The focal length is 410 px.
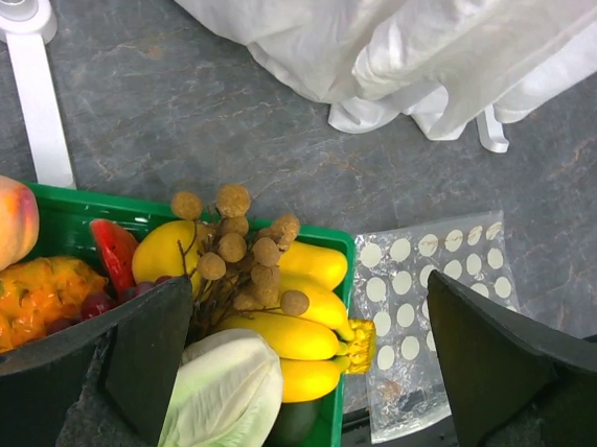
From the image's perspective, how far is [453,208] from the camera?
571 mm

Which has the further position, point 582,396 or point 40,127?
point 40,127

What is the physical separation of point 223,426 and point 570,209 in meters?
0.647

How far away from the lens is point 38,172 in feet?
1.255

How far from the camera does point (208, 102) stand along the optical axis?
0.469m

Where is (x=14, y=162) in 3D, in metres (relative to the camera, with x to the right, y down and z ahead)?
(-0.271, -0.058, 0.397)

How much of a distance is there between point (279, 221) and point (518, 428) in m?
0.275

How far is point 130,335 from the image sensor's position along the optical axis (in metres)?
0.100

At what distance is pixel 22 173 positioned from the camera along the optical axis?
398mm

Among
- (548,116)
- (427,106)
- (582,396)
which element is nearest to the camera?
(582,396)

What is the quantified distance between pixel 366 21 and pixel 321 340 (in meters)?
0.266

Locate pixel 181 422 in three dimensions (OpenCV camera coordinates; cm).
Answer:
(-7.9, 13.4, 27.4)

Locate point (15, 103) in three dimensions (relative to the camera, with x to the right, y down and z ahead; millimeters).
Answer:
(-273, -115, 403)

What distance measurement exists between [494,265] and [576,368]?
57.0cm

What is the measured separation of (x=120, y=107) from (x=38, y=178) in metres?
0.111

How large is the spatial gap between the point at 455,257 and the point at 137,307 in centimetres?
51.1

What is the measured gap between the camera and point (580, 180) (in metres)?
0.673

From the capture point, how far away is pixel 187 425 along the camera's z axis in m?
0.273

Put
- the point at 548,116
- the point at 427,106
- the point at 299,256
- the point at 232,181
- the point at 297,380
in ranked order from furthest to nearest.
1. the point at 548,116
2. the point at 427,106
3. the point at 232,181
4. the point at 299,256
5. the point at 297,380

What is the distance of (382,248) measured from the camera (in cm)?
49.5

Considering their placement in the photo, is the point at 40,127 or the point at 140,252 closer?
the point at 140,252

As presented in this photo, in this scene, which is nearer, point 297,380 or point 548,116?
point 297,380

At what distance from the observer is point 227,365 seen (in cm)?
29.2
